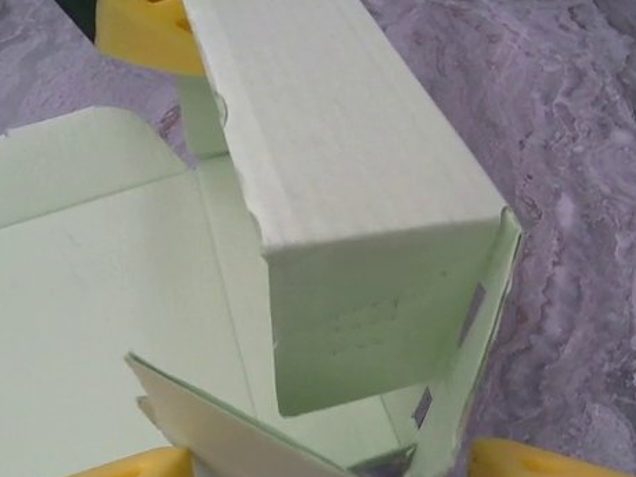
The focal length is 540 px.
(1) What's the distance between the surface at (553, 6) and the surface at (379, 7)? No need to be exact.
Solution: Roughly 7 inches
(2) Measure how much further back the surface at (553, 6) is relative to the surface at (418, 129). No need to be exact.
Solution: Roughly 18 inches
(3) Is the surface at (297, 47) nearer than 2 inches to the camera or not? Answer yes or no.
Solution: No
(4) So how far away from us is the surface at (154, 174) in this picture? No need to be exact.
Solution: Roughly 9 inches
(5) What's the depth of the surface at (378, 47) in this frame? No need to be exact.
Solution: Roughly 4 inches
